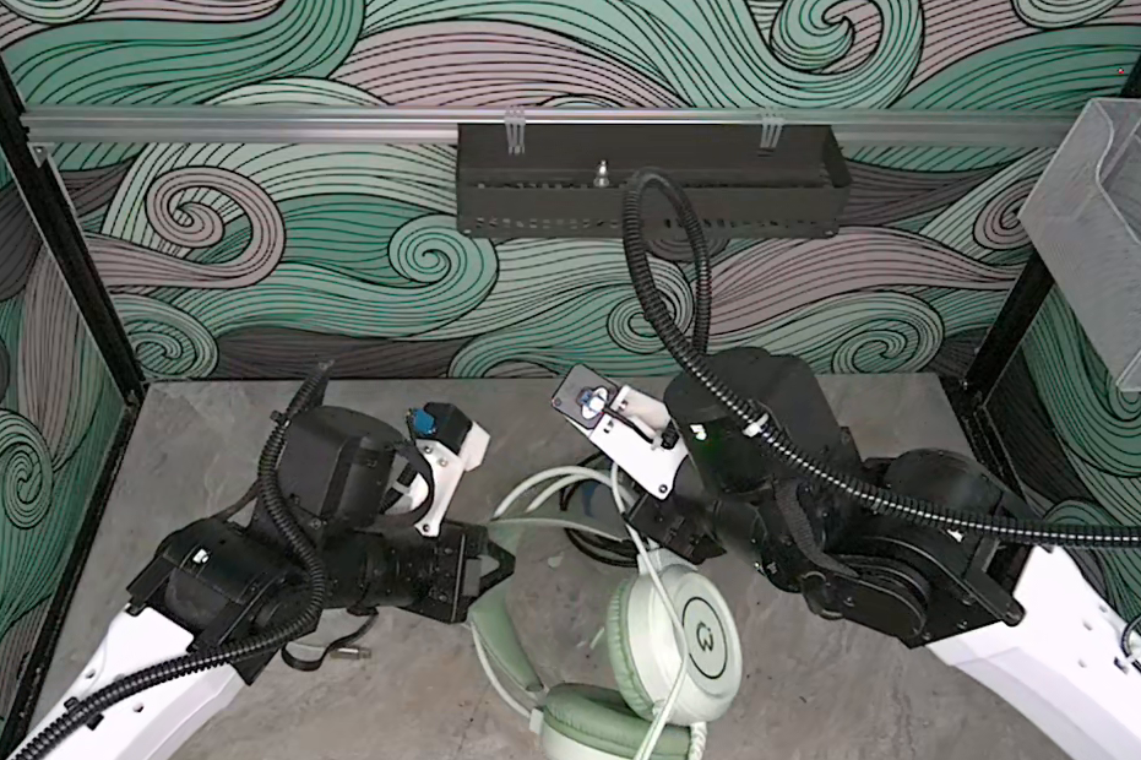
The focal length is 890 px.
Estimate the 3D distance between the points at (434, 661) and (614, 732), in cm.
45.8
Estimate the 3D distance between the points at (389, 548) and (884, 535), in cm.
31.1
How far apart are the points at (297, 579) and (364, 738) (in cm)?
47.8
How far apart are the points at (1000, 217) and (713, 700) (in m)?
0.861
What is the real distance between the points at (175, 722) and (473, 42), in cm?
74.2
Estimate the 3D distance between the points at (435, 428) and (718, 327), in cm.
71.3
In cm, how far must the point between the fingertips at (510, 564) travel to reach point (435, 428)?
13.7
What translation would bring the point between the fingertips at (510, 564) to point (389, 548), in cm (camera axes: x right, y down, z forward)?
-7.9, -2.4, -11.4
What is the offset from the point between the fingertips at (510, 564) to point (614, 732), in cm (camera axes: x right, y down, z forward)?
6.5, 8.4, -15.4
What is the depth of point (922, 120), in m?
0.980
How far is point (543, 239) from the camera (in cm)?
109.9
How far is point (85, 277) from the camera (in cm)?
112.5
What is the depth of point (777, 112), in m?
0.978
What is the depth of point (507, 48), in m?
0.928
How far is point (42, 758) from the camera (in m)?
0.421
